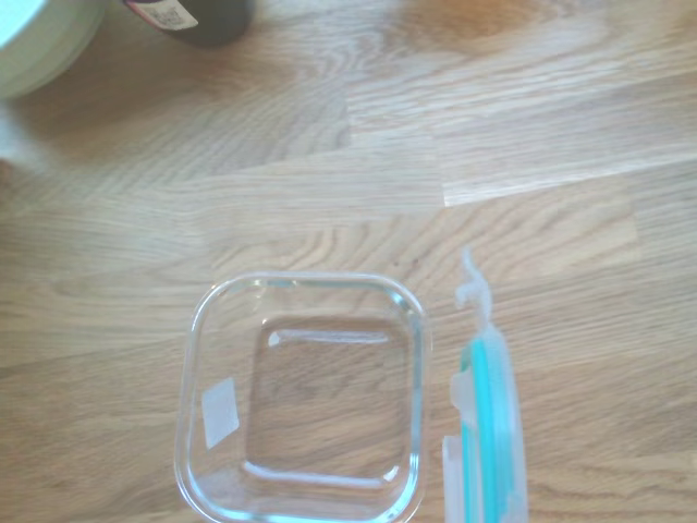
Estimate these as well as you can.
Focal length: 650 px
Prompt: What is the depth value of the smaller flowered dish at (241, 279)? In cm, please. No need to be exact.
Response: can't see any smaller flowered dish

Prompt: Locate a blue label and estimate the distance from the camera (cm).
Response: not in view

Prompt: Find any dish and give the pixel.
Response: (306, 400)

